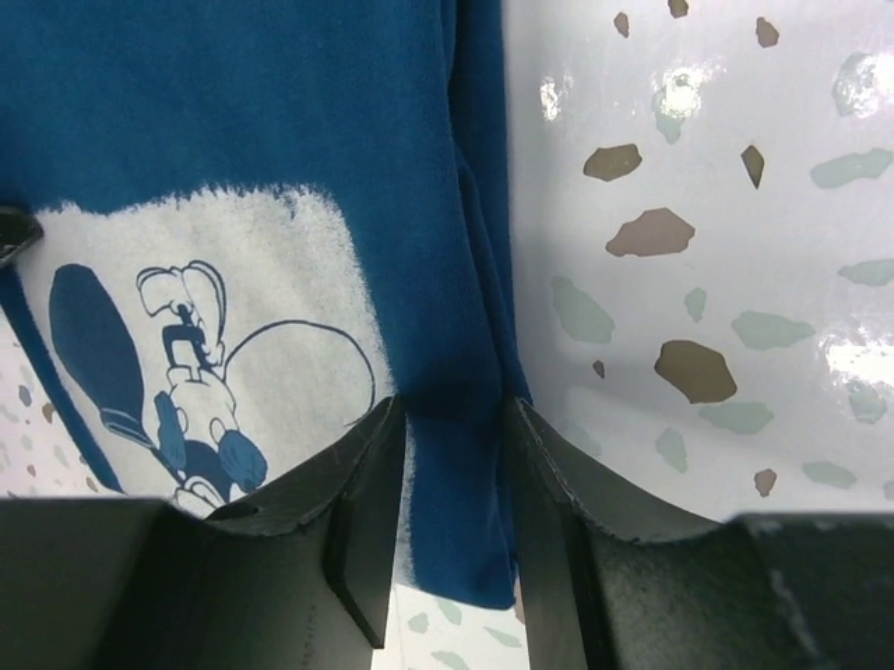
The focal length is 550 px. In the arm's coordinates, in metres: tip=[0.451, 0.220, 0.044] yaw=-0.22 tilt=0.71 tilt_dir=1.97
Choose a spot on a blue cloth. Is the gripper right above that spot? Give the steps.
Blue cloth: pixel (137, 103)
Where the gripper would land: (460, 403)
Error right in the image ≈ -0.102 m
Error up in the image ≈ 0.082 m
Image right, in the arm's axes = (cos(yaw), sin(yaw)) = (cos(-0.22), sin(-0.22)) = (0.976, -0.218)
Image up, in the arm's axes = (-sin(yaw), cos(yaw)) = (0.218, 0.976)
Move = error right × image right + error up × image up = -0.102 × (0.976, -0.218) + 0.082 × (0.218, 0.976) = (-0.082, 0.102) m
Target = tip + move = (0.451, 0.220) + (-0.082, 0.102) = (0.369, 0.322) m
Distance to move = √((-0.082)² + 0.102²) = 0.131 m
Lined up (within 0.02 m)? 0.131 ≥ 0.02, so no
